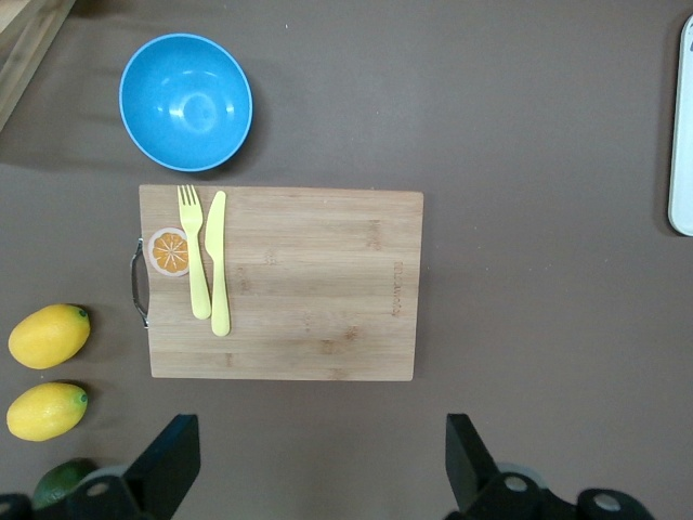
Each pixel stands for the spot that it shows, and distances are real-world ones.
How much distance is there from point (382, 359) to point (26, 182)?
470mm

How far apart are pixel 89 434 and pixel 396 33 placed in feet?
2.06

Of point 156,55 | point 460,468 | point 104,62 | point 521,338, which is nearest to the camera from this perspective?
point 460,468

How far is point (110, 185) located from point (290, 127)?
221mm

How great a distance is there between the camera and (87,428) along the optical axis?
1.775ft

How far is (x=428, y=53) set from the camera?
0.47 metres

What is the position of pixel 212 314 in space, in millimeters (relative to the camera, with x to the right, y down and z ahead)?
(-165, 60, 503)

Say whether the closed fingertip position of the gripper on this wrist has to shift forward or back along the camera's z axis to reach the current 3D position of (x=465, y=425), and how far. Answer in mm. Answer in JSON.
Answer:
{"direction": "back", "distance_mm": 27}

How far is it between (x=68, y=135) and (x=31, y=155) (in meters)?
0.05

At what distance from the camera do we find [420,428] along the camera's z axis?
55.8 centimetres

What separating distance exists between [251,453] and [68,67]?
51.3 centimetres

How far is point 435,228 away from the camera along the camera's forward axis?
51.1 centimetres

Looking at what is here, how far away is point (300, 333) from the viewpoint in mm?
516

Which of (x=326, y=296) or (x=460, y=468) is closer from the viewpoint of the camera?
(x=460, y=468)

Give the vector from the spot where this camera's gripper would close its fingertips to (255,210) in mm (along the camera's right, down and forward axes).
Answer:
(-100, -125, 323)

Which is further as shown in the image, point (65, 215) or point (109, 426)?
point (109, 426)

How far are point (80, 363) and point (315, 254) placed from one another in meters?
0.33

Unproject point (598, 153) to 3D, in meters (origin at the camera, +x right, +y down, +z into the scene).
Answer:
(0.300, -0.134, 0.502)

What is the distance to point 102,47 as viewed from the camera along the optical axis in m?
0.46

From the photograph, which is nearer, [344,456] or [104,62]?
[104,62]

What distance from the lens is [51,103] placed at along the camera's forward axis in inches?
18.47

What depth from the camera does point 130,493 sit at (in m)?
0.10

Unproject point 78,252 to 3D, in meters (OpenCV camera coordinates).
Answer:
(-0.326, -0.014, 0.500)

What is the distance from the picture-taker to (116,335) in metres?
0.52

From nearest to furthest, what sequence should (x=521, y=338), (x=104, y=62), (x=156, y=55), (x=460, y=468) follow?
(x=460, y=468) < (x=156, y=55) < (x=104, y=62) < (x=521, y=338)

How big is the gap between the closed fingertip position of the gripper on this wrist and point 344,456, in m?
0.44

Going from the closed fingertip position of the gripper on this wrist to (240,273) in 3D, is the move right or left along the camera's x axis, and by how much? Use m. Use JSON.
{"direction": "left", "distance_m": 0.119}
